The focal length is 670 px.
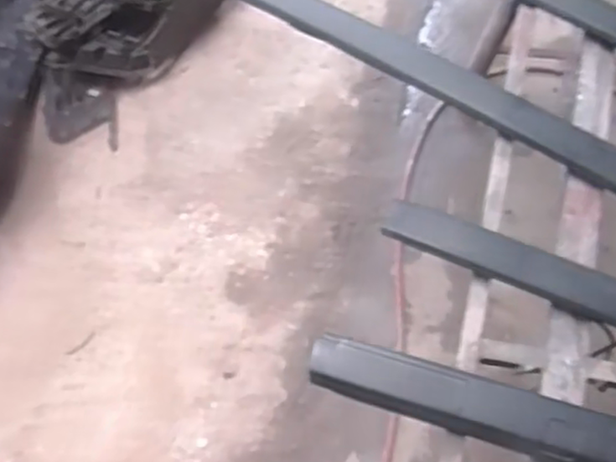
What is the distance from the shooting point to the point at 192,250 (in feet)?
4.726

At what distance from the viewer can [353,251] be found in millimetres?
1427

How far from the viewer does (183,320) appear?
54.87 inches

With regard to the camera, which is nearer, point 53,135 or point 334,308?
point 334,308

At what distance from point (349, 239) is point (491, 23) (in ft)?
1.798

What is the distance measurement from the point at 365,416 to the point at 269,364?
8.68 inches

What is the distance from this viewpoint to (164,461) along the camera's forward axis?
1.238 metres

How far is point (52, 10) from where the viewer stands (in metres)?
1.621

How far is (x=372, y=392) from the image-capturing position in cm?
79.1

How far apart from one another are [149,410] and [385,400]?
2.124 feet

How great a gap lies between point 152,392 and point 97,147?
1.902 feet

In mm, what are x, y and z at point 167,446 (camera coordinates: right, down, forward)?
(-260, 400, 1244)

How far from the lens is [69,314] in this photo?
1.390 metres

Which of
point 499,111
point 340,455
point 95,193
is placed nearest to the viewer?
point 499,111

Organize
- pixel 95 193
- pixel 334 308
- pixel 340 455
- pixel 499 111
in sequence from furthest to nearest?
pixel 95 193, pixel 334 308, pixel 340 455, pixel 499 111

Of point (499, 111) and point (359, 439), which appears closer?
point (499, 111)

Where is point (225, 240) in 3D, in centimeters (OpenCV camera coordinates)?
(-17.2, 2.2, 144.6)

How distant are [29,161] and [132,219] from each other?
0.264m

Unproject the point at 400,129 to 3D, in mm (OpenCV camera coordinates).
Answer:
(219, -236, 1596)

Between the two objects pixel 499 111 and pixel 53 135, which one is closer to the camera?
pixel 499 111

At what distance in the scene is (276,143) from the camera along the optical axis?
1.563 meters

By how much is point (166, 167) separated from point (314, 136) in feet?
1.107

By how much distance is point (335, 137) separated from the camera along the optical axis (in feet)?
5.100
